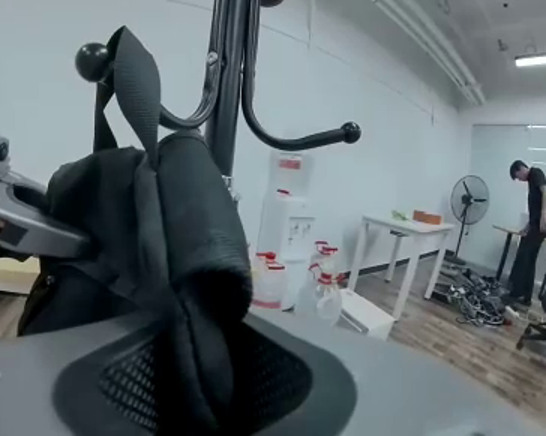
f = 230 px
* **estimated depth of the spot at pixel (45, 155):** 83.7 centimetres
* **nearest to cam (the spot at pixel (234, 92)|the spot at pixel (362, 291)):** the spot at pixel (234, 92)
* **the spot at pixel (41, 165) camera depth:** 83.5 centimetres
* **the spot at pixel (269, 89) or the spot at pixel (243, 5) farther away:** the spot at pixel (269, 89)
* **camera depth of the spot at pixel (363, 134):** 215.7 centimetres
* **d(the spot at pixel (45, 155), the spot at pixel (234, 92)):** 141.1 centimetres
